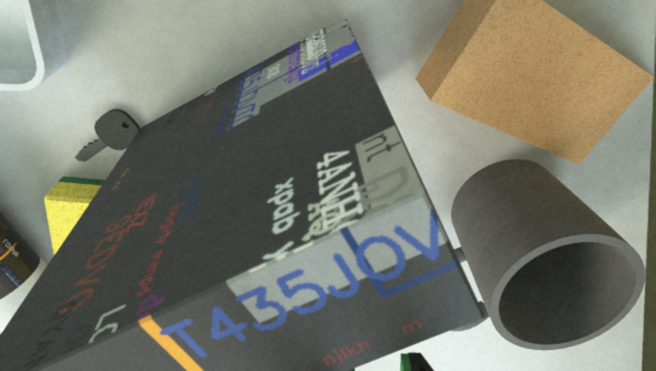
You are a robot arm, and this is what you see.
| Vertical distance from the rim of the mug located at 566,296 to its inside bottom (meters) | 0.086 |
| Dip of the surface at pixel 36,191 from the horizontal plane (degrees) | 0 |
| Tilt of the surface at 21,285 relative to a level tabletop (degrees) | 58 |
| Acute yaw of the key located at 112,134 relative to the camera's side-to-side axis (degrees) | 32 |
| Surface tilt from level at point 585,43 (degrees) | 16 |
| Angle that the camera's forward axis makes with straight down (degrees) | 30 |
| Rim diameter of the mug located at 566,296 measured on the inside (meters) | 0.073 |
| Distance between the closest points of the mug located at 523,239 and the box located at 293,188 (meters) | 0.088 |
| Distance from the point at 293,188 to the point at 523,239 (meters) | 0.163 |
